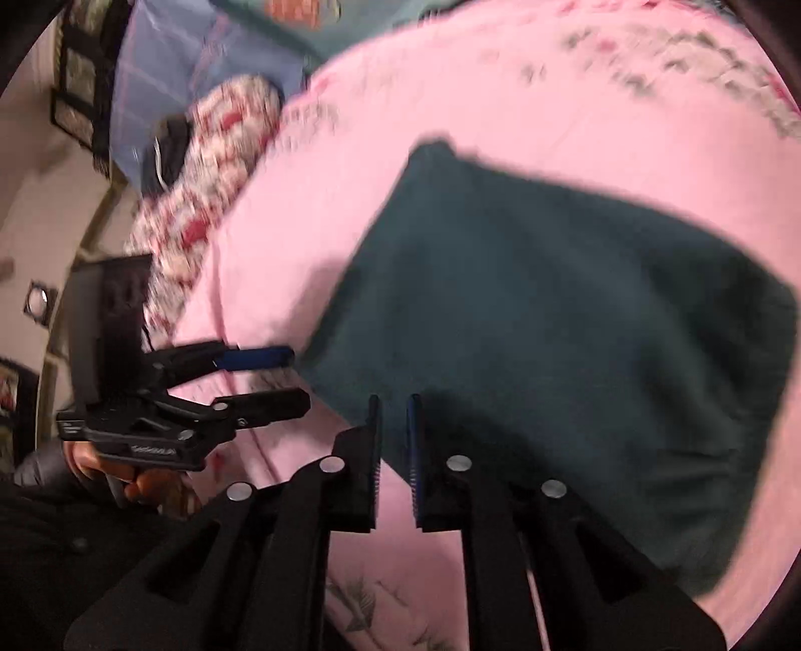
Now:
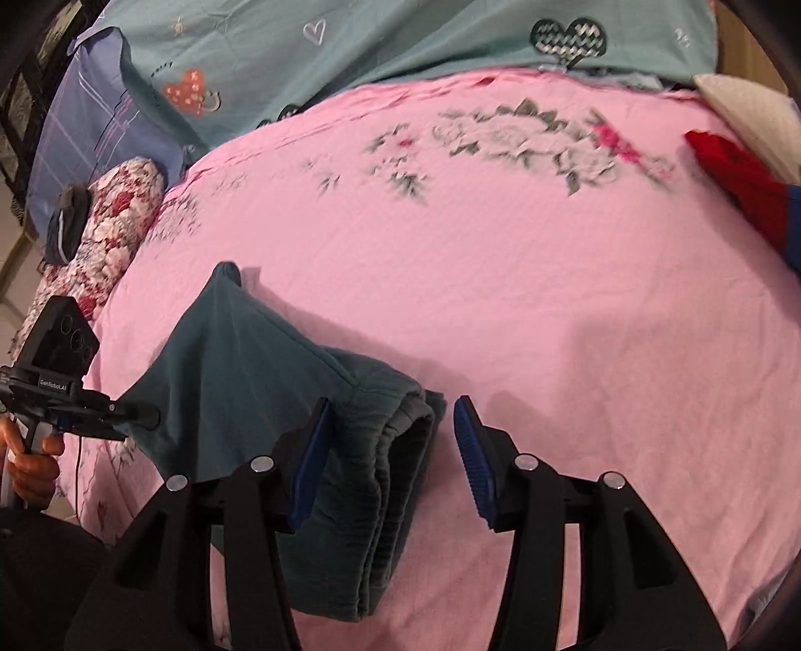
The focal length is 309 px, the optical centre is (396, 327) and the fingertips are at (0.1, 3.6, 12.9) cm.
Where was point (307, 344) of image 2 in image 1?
[636, 218]
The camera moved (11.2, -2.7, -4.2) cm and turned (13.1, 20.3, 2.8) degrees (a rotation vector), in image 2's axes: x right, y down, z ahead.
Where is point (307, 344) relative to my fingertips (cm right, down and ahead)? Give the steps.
Match in image 1: (636, 218)
Lens distortion: too large to triangulate
Depth by eye ≈ 16.8 cm
Right of the camera ≈ -5.0 cm
Down from the camera ≈ 1.0 cm
Offset = (right, down, depth) - fingertips = (-5.0, 1.0, 16.8) - (0.1, 3.6, 12.9) = (-5.1, -2.6, 3.9) cm
Between the fingers? no
